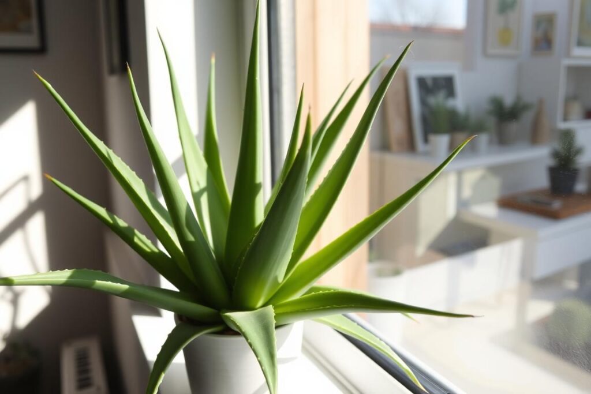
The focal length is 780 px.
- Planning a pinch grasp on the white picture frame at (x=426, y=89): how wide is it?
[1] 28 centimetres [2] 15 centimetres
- 1
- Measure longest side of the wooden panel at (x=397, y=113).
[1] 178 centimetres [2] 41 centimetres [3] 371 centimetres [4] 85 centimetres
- 2
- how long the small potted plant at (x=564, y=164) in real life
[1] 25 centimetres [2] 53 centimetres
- 1
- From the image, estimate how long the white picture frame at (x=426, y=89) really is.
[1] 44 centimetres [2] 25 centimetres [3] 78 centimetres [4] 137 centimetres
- 1
